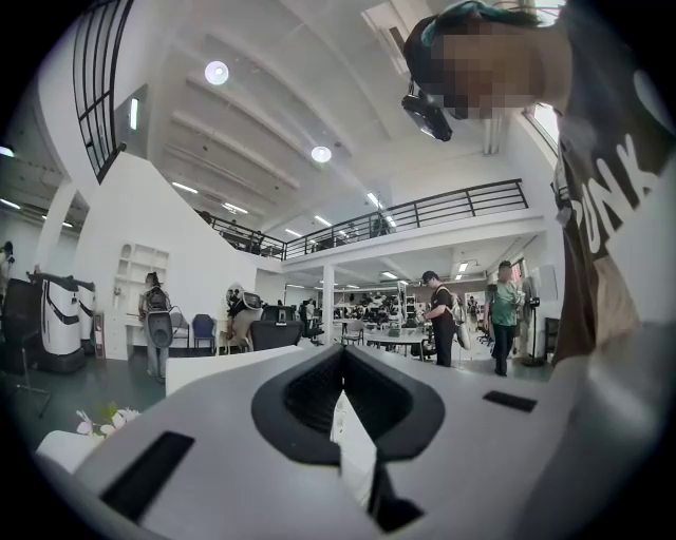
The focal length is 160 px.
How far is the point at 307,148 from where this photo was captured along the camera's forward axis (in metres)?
4.33

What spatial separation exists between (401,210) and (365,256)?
1810 millimetres

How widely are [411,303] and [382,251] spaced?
12.843 ft

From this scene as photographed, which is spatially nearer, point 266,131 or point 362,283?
point 266,131

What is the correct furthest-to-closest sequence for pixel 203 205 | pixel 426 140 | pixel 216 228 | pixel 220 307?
pixel 203 205 > pixel 216 228 > pixel 426 140 > pixel 220 307

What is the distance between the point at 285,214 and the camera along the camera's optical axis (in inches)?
277.26

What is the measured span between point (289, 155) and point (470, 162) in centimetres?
564.7

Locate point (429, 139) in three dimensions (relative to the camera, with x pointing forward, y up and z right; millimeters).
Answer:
(3548, 3800, 2637)

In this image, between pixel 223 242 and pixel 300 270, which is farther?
pixel 300 270

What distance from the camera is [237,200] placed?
6241 mm

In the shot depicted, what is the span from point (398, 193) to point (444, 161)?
1.84 metres

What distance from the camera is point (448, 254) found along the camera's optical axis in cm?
362.2

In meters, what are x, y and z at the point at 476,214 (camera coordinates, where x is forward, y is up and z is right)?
(2.958, 1.277, 3.226)

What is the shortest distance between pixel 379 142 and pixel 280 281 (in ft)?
20.64

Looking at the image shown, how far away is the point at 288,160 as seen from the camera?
15.643ft

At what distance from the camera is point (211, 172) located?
4658 millimetres

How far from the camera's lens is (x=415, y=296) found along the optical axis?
6.45 metres

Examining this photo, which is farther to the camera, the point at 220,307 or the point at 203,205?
the point at 203,205

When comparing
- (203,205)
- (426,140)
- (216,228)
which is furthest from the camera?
(203,205)

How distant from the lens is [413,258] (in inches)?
155.96

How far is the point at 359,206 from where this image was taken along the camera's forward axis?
21.144 ft

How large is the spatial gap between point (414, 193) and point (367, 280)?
354.0 centimetres

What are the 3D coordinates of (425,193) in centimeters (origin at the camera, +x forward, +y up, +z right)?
(398.7, 215.4, 244.2)
